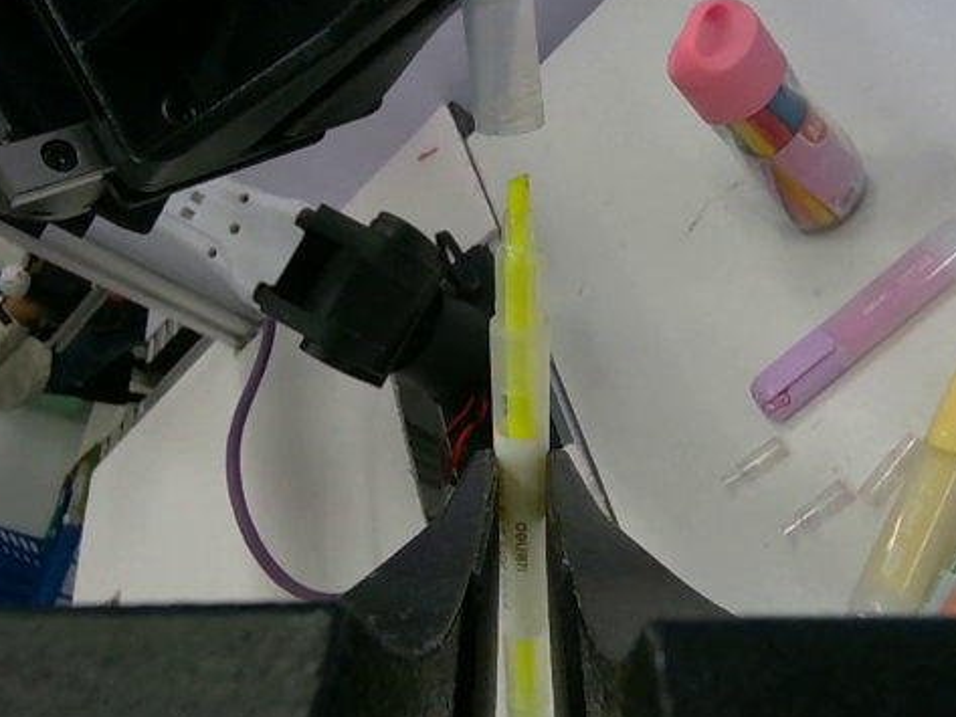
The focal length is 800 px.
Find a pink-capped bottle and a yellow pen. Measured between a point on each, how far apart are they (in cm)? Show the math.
Pink-capped bottle: at (730, 69), depth ≈ 31.4 cm
Yellow pen: at (928, 518), depth ≈ 29.9 cm
Gap in the image plane ≈ 18.9 cm
Depth gap = 31.4 - 29.9 = 1.5 cm
Total distance = √(gap in the image plane² + depth gap²) = √(18.9² + 1.5²) = 19.0 cm
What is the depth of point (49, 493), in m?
2.564
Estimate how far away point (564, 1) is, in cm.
66.1
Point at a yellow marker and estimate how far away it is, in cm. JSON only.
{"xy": [520, 330], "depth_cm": 13.1}
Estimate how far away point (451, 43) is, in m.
0.669
